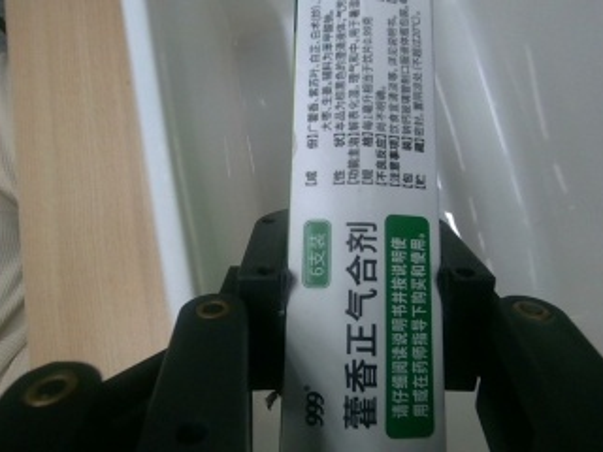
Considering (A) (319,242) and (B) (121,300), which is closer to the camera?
(A) (319,242)

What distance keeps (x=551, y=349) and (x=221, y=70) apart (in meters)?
0.244

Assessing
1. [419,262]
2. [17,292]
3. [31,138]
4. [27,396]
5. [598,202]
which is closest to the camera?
[27,396]

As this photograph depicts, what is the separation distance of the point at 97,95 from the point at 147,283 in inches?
5.05

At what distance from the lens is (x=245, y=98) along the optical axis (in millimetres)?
261

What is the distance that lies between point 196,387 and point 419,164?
0.056 metres

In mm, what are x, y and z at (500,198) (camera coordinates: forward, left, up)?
(244, -120, 16)

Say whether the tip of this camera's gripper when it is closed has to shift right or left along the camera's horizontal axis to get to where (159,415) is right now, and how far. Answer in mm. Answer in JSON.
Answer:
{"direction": "left", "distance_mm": 28}

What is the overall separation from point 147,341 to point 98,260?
58 millimetres

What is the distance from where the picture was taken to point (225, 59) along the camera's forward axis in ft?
0.861

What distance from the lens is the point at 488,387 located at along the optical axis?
0.072 m

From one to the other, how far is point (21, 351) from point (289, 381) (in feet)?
0.995

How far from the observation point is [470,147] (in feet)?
0.818

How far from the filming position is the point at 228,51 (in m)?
0.264

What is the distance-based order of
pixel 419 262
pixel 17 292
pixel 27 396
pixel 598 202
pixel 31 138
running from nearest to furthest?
pixel 27 396 → pixel 419 262 → pixel 598 202 → pixel 31 138 → pixel 17 292

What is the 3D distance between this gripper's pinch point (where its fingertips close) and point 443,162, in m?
0.163

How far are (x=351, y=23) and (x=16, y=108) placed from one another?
0.272m

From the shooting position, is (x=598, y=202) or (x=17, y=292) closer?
(x=598, y=202)

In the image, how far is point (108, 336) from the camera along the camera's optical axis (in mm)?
244

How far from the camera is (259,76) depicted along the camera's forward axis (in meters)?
0.262

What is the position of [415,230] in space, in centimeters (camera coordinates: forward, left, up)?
(7.8, -2.2, -0.1)

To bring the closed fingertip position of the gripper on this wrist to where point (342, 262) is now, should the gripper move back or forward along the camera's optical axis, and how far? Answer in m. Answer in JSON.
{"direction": "back", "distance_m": 0.036}

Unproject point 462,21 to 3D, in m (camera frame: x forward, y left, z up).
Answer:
(0.262, -0.104, 0.132)

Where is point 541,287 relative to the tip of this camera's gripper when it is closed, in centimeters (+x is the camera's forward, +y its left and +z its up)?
(12.3, -12.9, -2.9)

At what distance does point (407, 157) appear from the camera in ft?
0.263

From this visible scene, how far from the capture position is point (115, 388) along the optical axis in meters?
0.064
